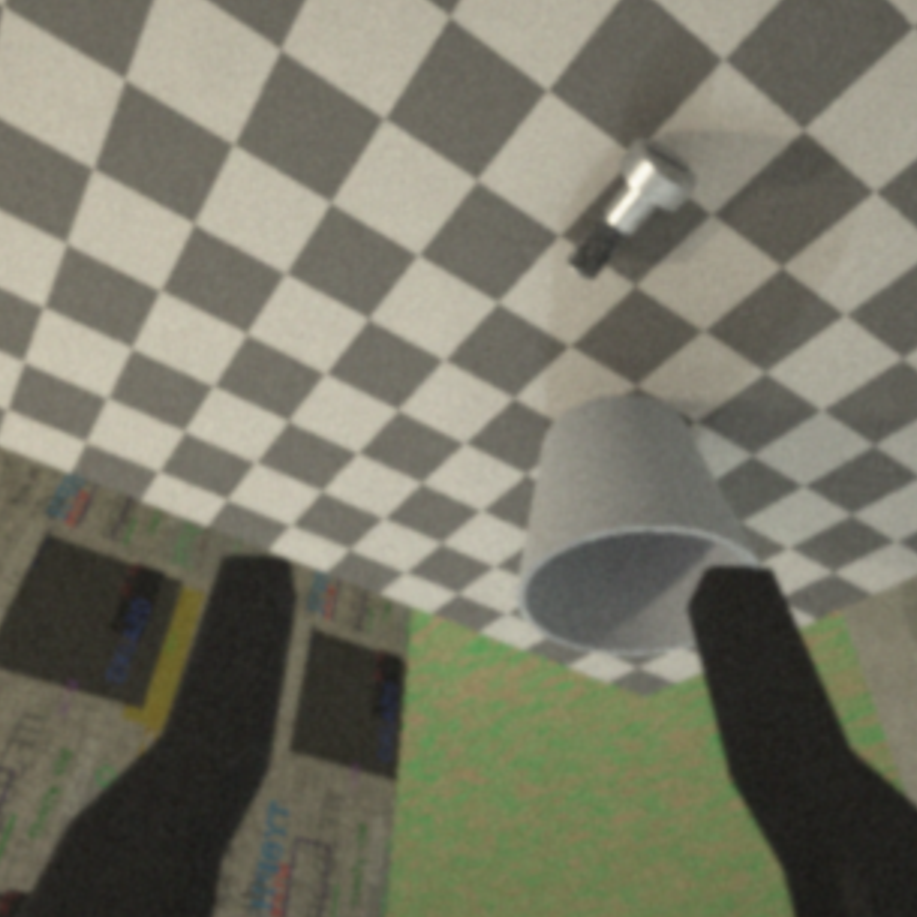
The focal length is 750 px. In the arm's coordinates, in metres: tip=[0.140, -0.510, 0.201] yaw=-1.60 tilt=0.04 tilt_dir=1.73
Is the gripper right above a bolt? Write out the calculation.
Bolt: at (644, 187)
Spot straight below the gripper: (493, 112)
Error right in the picture ~ 0.043 m
Error up in the picture ~ -0.011 m
Picture right, in the arm's axes = (cos(yaw), sin(yaw)) = (cos(-1.60), sin(-1.60)) = (-0.029, -1.000)
Picture up, in the arm's axes = (-sin(yaw), cos(yaw)) = (1.000, -0.029)
Move = error right * picture right + error up * picture up = 0.043 * (-0.029, -1.000) + (-0.011) * (1.000, -0.029) = (-0.012, -0.043) m
Goal = tip + move = (0.140, -0.510) + (-0.012, -0.043) = (0.128, -0.553) m
Length of the move = sqrt((-0.012)**2 + (-0.043)**2) = 0.045 m
Lined up (within 0.02 m)? 0.045 >= 0.02, so no
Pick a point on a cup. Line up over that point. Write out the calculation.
Cup: at (611, 491)
Spot straight below the gripper: (493, 112)
Error right in the picture ~ 0.048 m
Error up in the picture ~ -0.106 m
Picture right, in the arm's axes = (cos(yaw), sin(yaw)) = (cos(-1.60), sin(-1.60)) = (-0.029, -1.000)
Picture up, in the arm's axes = (-sin(yaw), cos(yaw)) = (1.000, -0.029)
Move = error right * picture right + error up * picture up = 0.048 * (-0.029, -1.000) + (-0.106) * (1.000, -0.029) = (-0.107, -0.045) m
Goal = tip + move = (0.140, -0.510) + (-0.107, -0.045) = (0.033, -0.555) m
Length of the move = sqrt((-0.107)**2 + (-0.045)**2) = 0.116 m
Lined up to begin with (within 0.02 m)? 0.116 >= 0.02, so no
